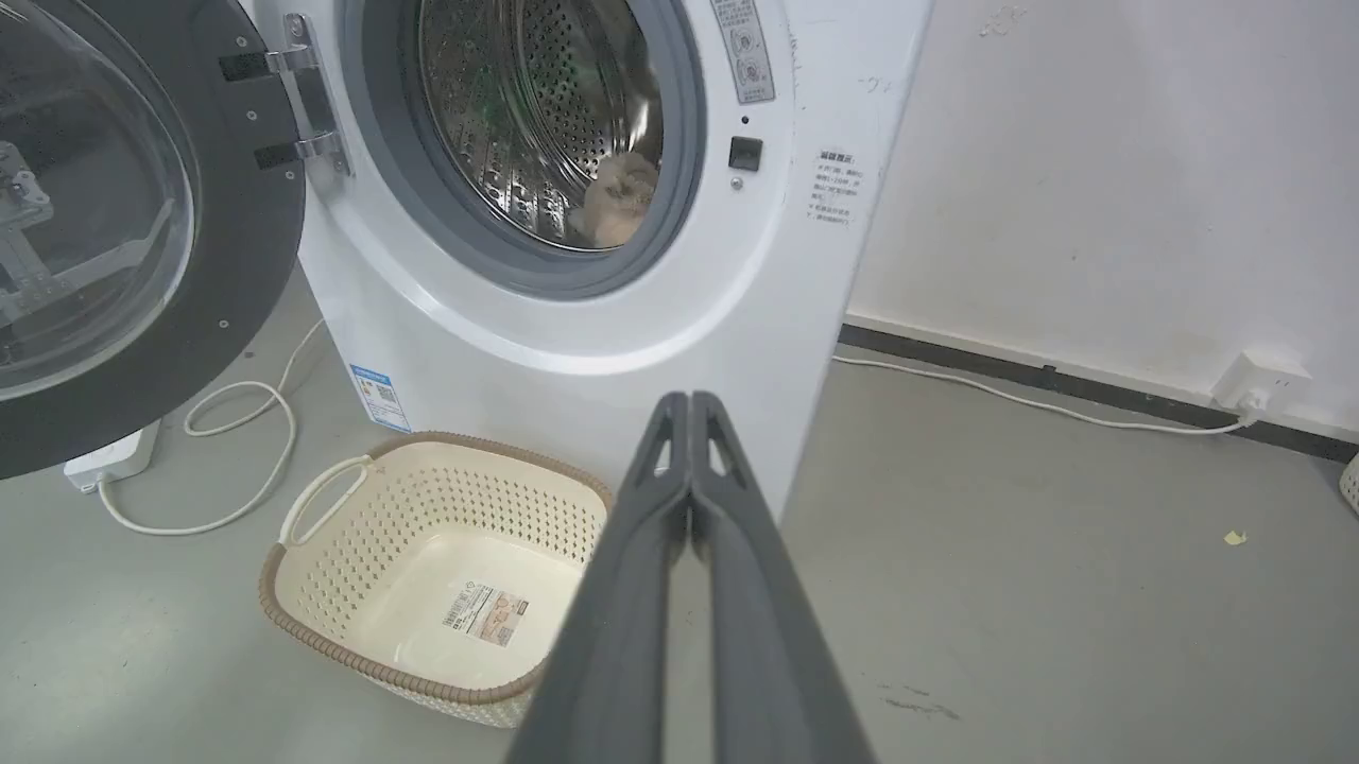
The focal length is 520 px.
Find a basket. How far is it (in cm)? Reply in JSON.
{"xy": [422, 587], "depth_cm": 60.0}
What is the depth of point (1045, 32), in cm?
65.3
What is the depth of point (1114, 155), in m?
0.701
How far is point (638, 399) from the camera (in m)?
0.534
